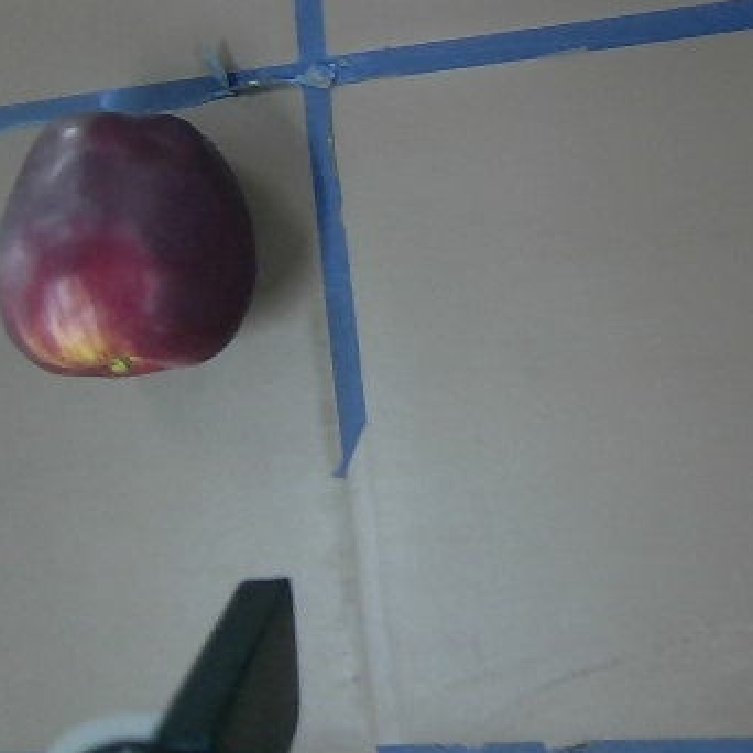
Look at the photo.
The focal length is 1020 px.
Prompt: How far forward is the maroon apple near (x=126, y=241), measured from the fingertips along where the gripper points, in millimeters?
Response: about 145 millimeters

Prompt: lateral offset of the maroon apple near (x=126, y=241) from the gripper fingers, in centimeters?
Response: left 12.9 centimeters

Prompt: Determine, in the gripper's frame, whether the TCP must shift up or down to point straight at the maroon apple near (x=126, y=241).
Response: up

